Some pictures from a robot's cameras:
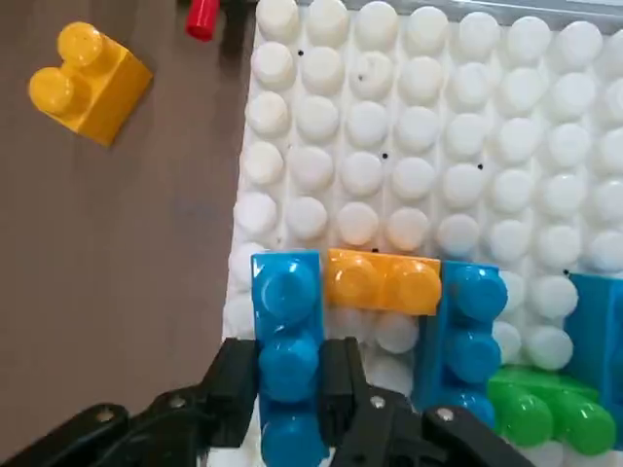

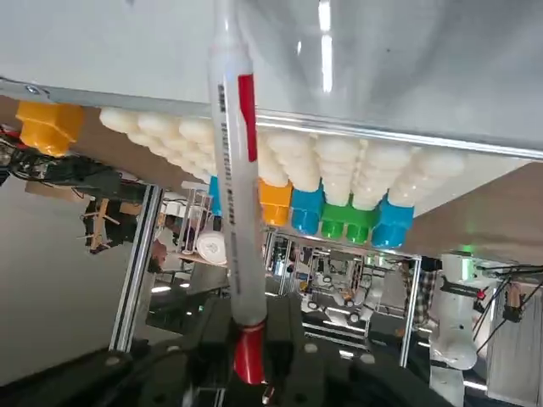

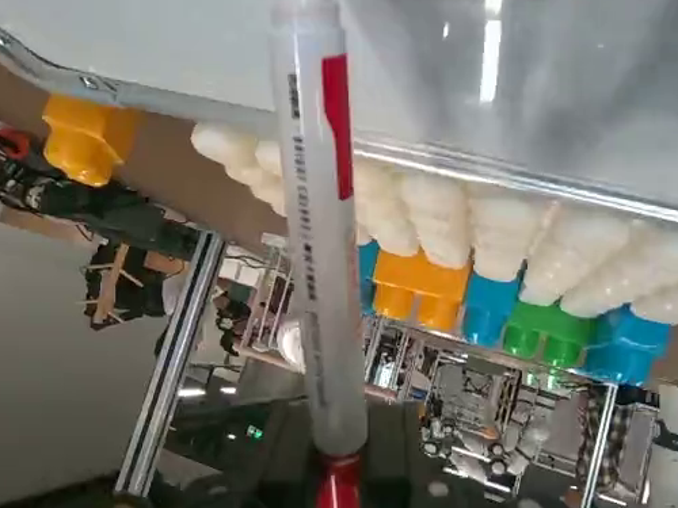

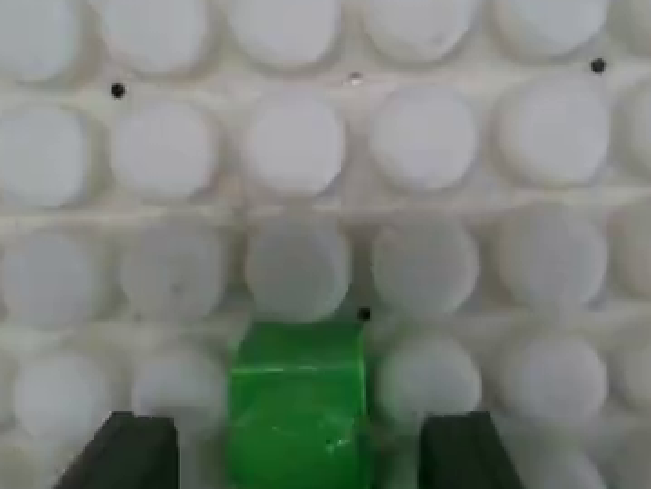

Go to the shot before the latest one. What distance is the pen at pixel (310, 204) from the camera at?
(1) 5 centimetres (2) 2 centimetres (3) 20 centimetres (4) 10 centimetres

(4) 10 centimetres

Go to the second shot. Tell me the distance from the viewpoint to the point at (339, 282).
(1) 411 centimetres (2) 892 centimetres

(1) 411 centimetres

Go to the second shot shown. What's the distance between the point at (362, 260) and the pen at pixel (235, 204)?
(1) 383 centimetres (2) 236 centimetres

(1) 383 centimetres

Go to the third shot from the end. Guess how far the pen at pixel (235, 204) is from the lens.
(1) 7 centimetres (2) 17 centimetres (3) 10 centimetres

(3) 10 centimetres

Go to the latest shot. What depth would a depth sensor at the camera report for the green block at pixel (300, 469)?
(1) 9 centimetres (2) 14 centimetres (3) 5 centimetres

(2) 14 centimetres

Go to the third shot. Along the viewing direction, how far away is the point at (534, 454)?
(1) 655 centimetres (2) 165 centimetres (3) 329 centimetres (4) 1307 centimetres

(3) 329 centimetres

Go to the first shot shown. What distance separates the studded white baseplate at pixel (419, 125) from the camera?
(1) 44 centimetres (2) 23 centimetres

(2) 23 centimetres

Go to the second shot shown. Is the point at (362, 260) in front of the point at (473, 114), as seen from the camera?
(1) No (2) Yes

(1) No

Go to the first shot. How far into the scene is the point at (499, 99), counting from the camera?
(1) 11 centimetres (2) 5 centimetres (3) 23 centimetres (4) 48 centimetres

(3) 23 centimetres

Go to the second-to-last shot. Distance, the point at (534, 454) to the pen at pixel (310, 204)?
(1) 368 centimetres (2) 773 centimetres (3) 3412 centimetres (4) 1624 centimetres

(1) 368 centimetres

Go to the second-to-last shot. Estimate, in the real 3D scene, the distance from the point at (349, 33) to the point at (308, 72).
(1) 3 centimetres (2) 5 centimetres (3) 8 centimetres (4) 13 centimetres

(2) 5 centimetres

